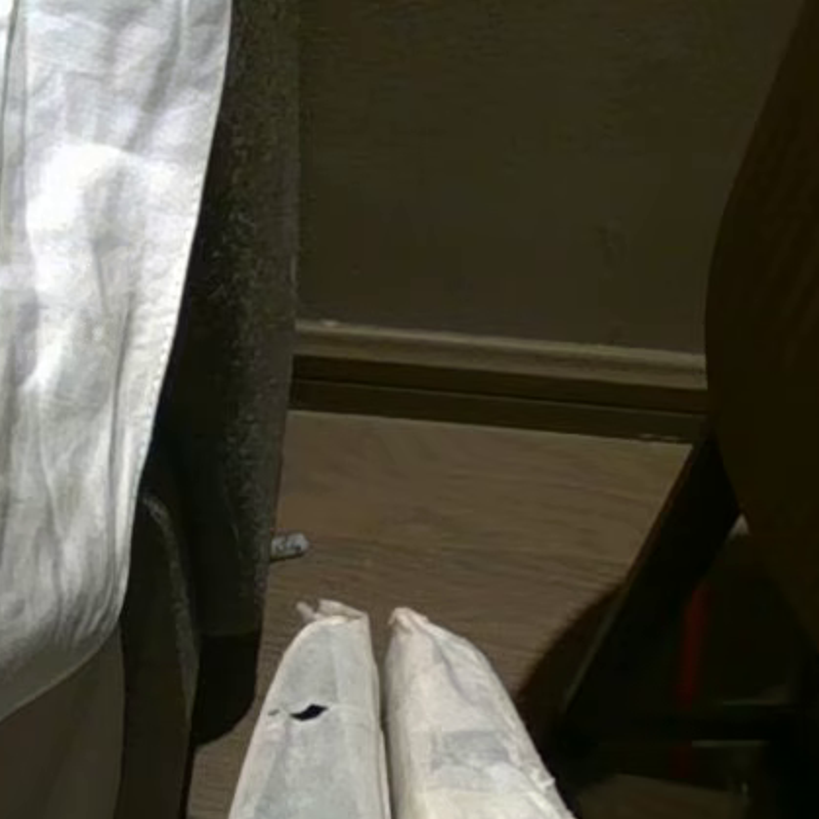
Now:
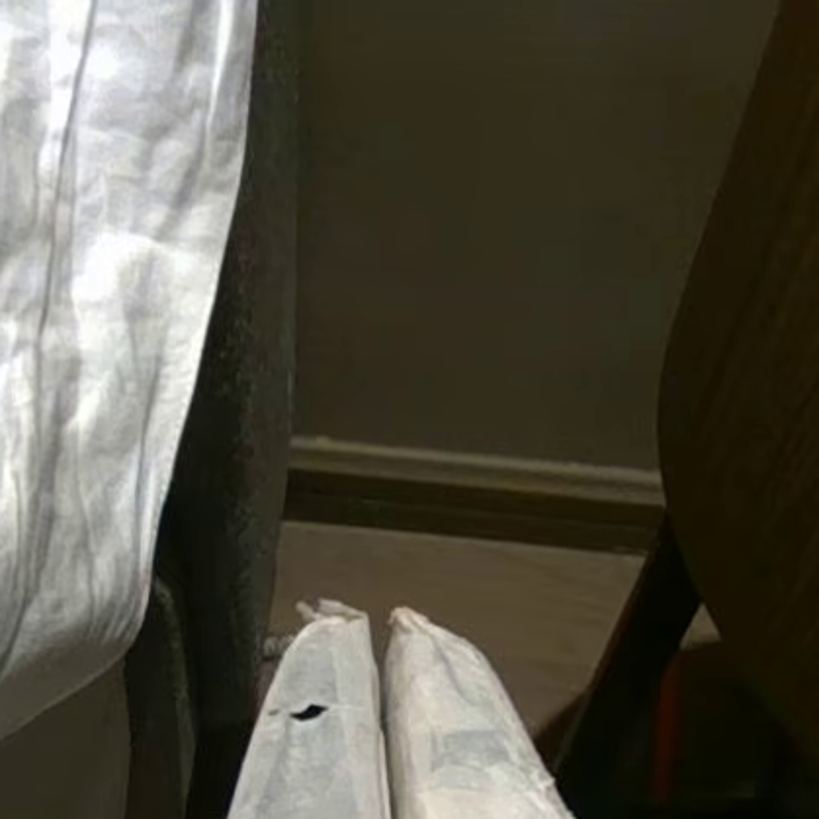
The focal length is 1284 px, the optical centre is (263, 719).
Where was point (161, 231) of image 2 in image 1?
[131, 139]
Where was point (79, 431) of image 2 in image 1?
[38, 391]
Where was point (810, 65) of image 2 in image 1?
out of view
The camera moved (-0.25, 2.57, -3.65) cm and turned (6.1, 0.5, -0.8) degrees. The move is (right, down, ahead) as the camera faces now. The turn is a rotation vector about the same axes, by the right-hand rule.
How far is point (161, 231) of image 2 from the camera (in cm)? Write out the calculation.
Match in image 1: (131, 139)
Lens distortion: small
With the camera's turn undone = (131, 139) rotated by (-6.1, -0.5, 0.8) degrees = (132, 294)
Disparity in y = 294 - 231 = 63 px
Pixels from centre = 294 - 719 = -425 px
Depth = (focal length * move down - pixels from centre * move ahead) / disparity = (1284 * 2.57 - (-425) * (-3.65)) / 63 = (3299.88 - 1551.25) / 63 = 1748.63 / 63 = 27.8 cm
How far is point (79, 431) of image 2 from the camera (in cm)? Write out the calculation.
Match in image 1: (38, 391)
Lens distortion: small
With the camera's turn undone = (38, 391) rotated by (-6.1, -0.5, 0.8) degrees = (35, 530)
Disparity in y = 530 - 431 = 99 px
Pixels from centre = 530 - 719 = -189 px
Depth = (focal length * move down - pixels from centre * move ahead) / disparity = (1284 * 2.57 - (-189) * (-3.65)) / 99 = (3299.88 - 689.85) / 99 = 2610.03 / 99 = 26.4 cm
